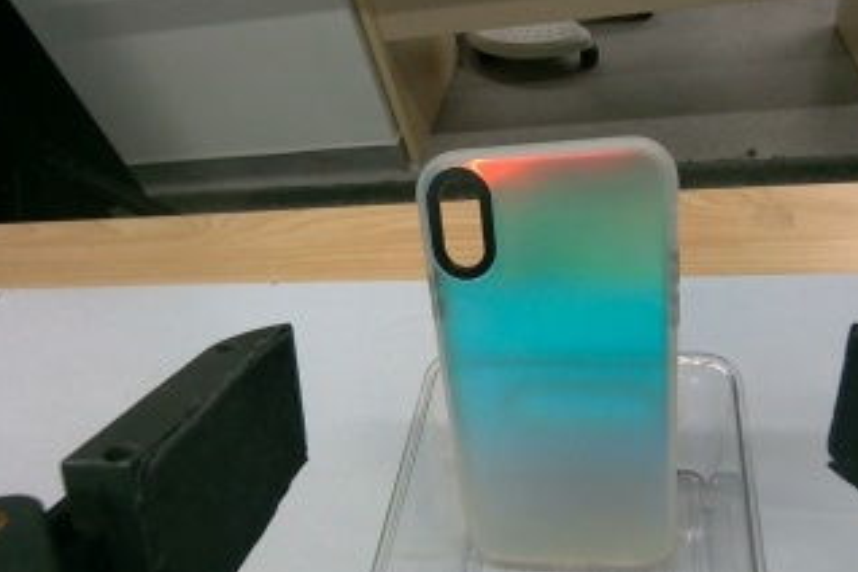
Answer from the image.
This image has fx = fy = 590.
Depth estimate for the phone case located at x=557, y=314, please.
Approximately 17.5 cm
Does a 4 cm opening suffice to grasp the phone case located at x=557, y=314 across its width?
No
